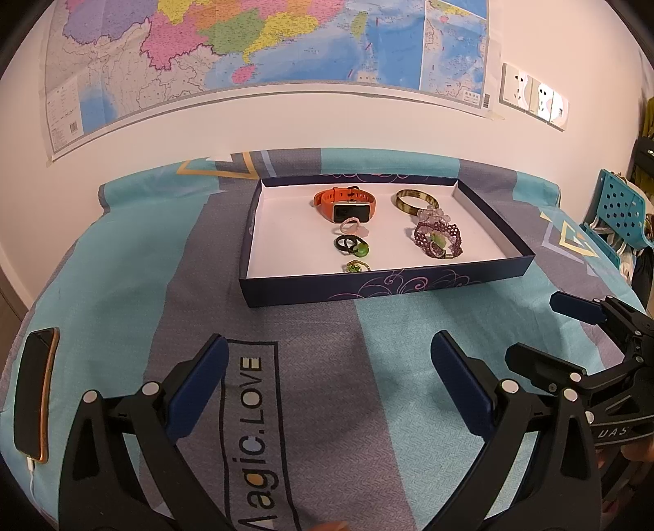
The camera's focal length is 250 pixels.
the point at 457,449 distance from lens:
10.9 cm
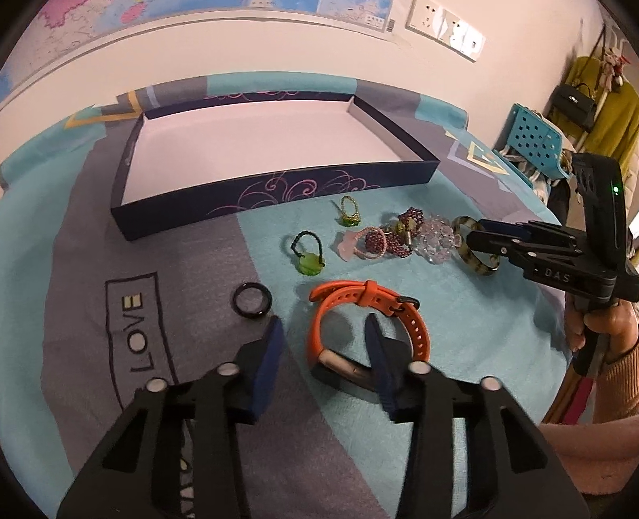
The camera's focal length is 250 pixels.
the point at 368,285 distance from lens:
13.5 cm
